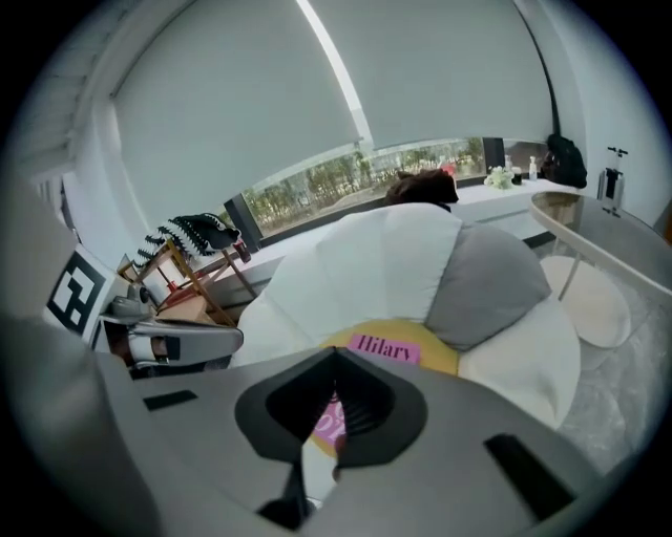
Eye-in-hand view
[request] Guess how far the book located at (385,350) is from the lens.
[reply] Looks like 31.2 centimeters.
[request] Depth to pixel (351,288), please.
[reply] The depth is 50.4 centimeters.
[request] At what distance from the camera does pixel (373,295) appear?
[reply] Somewhere near 48.4 centimeters.
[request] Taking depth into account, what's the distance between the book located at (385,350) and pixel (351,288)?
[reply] 23.2 centimeters
